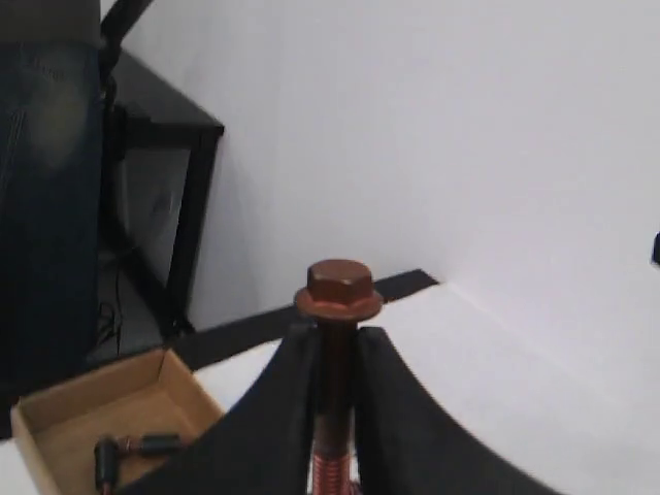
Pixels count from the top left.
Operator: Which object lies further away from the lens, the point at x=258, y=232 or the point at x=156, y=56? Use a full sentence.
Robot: Of the point at x=258, y=232 and the point at x=156, y=56, the one sitting further away is the point at x=156, y=56.
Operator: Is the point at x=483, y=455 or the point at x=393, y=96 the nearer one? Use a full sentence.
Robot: Between the point at x=393, y=96 and the point at x=483, y=455, the nearer to the camera turns out to be the point at x=483, y=455.
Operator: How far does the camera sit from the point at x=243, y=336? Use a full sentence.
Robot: The camera is separated from the point at x=243, y=336 by 67.5 centimetres.
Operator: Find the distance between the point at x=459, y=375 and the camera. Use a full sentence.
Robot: The distance between the camera and the point at x=459, y=375 comes out to 71.9 centimetres.
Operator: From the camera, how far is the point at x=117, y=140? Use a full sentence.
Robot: The estimated depth of the point at x=117, y=140 from the camera is 123.7 centimetres.
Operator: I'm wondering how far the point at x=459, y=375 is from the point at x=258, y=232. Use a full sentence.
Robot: The direct distance between the point at x=258, y=232 and the point at x=459, y=375 works out to 78.1 centimetres.
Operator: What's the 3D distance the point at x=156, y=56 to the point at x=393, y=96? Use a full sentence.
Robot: The point at x=156, y=56 and the point at x=393, y=96 are 105.3 centimetres apart.
